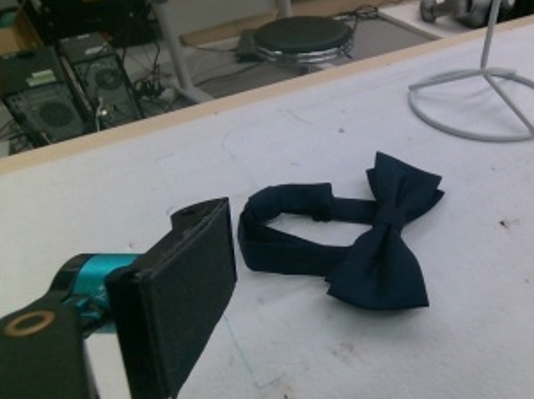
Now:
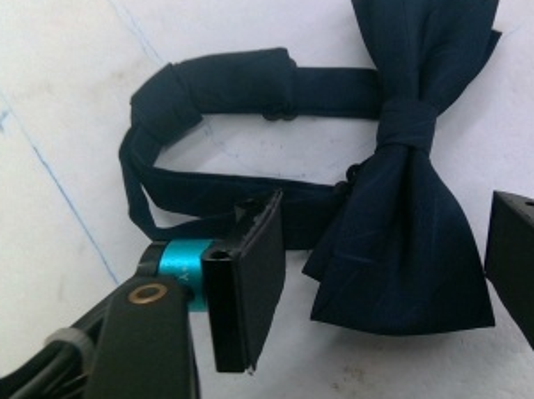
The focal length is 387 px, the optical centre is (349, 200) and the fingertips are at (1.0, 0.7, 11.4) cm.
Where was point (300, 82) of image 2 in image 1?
[335, 203]
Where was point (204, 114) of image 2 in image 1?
[282, 212]
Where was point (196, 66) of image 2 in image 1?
[282, 188]
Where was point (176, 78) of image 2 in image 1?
[272, 192]
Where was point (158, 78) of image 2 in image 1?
[264, 190]
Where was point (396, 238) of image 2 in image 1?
[376, 267]
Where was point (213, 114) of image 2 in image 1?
[286, 213]
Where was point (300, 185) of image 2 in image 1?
[326, 245]
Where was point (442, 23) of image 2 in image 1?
[411, 183]
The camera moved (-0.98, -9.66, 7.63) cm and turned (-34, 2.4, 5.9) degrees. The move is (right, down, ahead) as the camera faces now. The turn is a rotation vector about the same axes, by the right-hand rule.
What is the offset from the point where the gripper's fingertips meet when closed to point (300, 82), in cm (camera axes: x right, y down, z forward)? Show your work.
Same point in image 1: (335, 203)
Lens distortion: small
With the camera's turn undone = (335, 203) rotated by (34, -2.4, -5.9) degrees = (300, -54)
Parallax in y = -54 − 82 = -136 px
Pixels from centre = -54 − 200 = -254 px
Depth = (focal length × move down − pixels from centre × move ahead) ÷ parallax = (387 × (-9.66) − (-254) × 7.63) ÷ (-136) = (-3738.42 − (-1938.02)) ÷ (-136) = -1800.4 ÷ (-136) = 13.2 cm
Right of the camera = (x − centre x) × depth ÷ focal length = (300 − 349) × 13.2 ÷ 387 = -1.7 cm
Down from the camera = (y − centre y) × depth ÷ focal length = (82 − 200) × 13.2 ÷ 387 = -4.0 cm
From the fingertips = (right, down, depth) − fingertips = (-1.7, -4.0, 13.2) − (1.0, 0.7, 11.4) = (-2.7, -4.7, 1.8) cm
Between the fingers? no
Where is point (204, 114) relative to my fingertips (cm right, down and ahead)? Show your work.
Same point in image 1: (282, 212)
Lens distortion: small
With the camera's turn undone = (282, 212) rotated by (34, -2.4, -5.9) degrees = (240, -35)
Parallax in y = -35 − 114 = -149 px
Pixels from centre = -35 − 200 = -235 px
Depth = (focal length × move down − pixels from centre × move ahead) ÷ parallax = (387 × (-9.66) − (-235) × 7.63) ÷ (-149) = (-3738.42 − (-1793.05)) ÷ (-149) = -1945.37 ÷ (-149) = 13.1 cm
Right of the camera = (x − centre x) × depth ÷ focal length = (204 − 349) × 13.1 ÷ 387 = -4.9 cm
Down from the camera = (y − centre y) × depth ÷ focal length = (114 − 200) × 13.1 ÷ 387 = -2.9 cm
From the fingertips = (right, down, depth) − fingertips = (-4.9, -2.9, 13.1) − (1.0, 0.7, 11.4) = (-5.9, -3.6, 1.7) cm
Between the fingers? no
